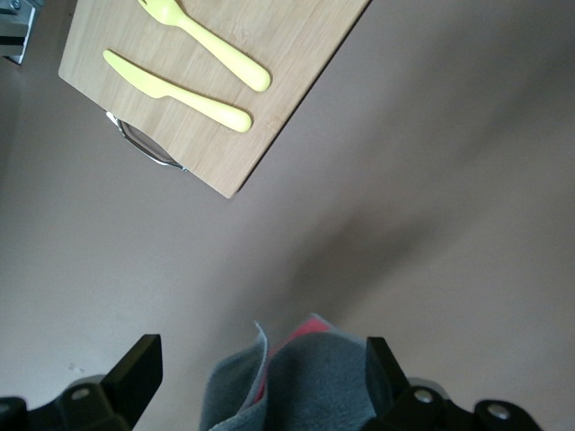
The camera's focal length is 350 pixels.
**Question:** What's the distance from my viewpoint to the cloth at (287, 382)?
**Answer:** about 18.2 cm

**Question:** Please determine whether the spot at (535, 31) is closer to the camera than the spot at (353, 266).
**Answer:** yep

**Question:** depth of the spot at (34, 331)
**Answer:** about 60.4 cm

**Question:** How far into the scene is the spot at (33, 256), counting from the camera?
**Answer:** about 52.7 cm

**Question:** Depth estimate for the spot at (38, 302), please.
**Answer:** about 56.9 cm

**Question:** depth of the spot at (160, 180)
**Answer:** about 43.1 cm

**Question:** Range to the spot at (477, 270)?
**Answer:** about 40.1 cm

